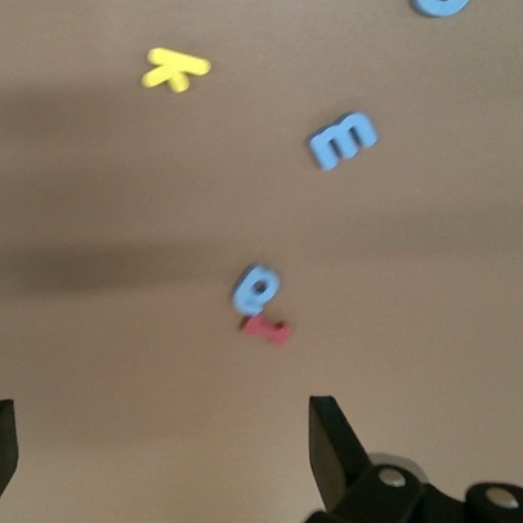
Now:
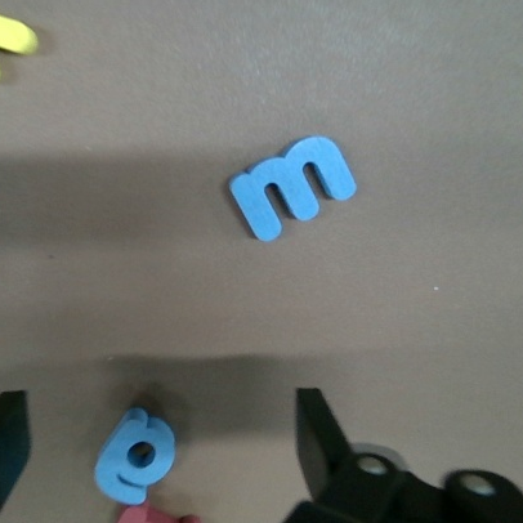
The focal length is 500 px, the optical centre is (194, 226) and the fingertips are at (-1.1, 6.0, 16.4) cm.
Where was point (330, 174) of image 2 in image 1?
[363, 133]
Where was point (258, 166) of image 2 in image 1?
[325, 131]
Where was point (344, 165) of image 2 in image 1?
[371, 127]
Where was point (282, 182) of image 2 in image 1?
[337, 138]
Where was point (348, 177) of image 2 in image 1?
[372, 133]
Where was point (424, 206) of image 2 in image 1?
[412, 146]
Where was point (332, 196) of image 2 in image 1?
[364, 144]
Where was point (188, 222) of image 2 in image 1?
[286, 161]
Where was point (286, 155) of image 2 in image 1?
[340, 124]
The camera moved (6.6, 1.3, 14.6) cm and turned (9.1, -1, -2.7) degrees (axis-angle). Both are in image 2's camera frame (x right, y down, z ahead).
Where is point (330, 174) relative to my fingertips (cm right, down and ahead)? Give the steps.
Match in image 1: (363, 133)
Lens distortion: small
With the camera's turn undone = (363, 133) rotated by (-9.1, 1, 2.7) degrees = (372, 221)
Parallax in y = 221 − 174 = 47 px
Pixels from centre = 221 − 226 = -5 px
Depth = (focal length × move down − pixels from centre × move ahead) / parallax = (500 × 1.3 − (-5) × 14.6) / 47 = (650 − (-73)) / 47 = 723 / 47 = 15.4 cm
Right of the camera = (x − centre x) × depth / focal length = (330 − 194) × 15.4 / 500 = 4.2 cm
Down from the camera = (y − centre y) × depth / focal length = (174 − 226) × 15.4 / 500 = -1.6 cm
Offset = (right, down, depth) − fingertips = (4.2, -1.6, 15.4) − (-1.1, 6.0, 16.4) = (5.3, -7.6, -1.0) cm
Between the fingers? no
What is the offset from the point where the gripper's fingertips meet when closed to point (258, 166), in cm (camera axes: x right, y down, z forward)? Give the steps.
Match in image 1: (325, 131)
Lens distortion: small
With the camera's turn undone = (325, 131) rotated by (-9.1, 1, 2.7) degrees = (335, 218)
Parallax in x = 335 − 258 = 77 px
Pixels from centre = 335 − 194 = 141 px
Depth = (focal length × move right − pixels from centre × move ahead) / parallax = (500 × 6.6 − 141 × 14.6) / 77 = (3300 − 2058.6) / 77 = 1241.4 / 77 = 16.1 cm
Right of the camera = (x − centre x) × depth / focal length = (258 − 194) × 16.1 / 500 = 2.1 cm
Down from the camera = (y − centre y) × depth / focal length = (166 − 226) × 16.1 / 500 = -1.9 cm
Offset = (right, down, depth) − fingertips = (2.1, -1.9, 16.1) − (-1.1, 6.0, 16.4) = (3.2, -7.9, -0.3) cm
Between the fingers? no
